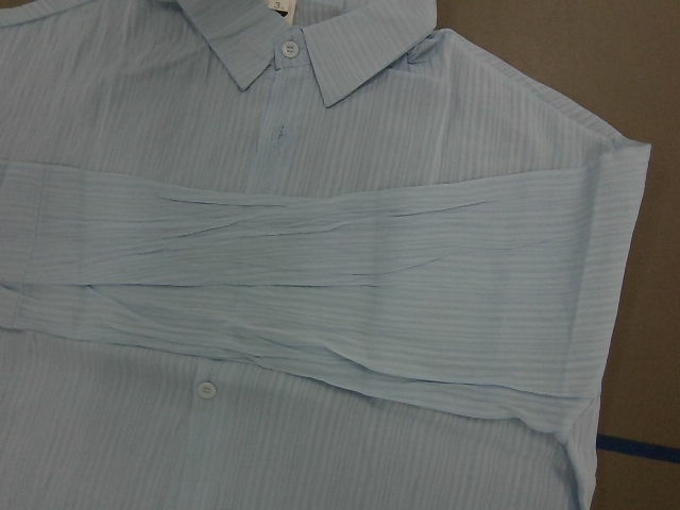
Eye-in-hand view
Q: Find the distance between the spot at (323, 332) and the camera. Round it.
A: Approx. 34cm.
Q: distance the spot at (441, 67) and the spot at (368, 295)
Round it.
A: Approx. 18cm.
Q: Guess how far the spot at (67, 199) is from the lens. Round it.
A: Approx. 36cm.
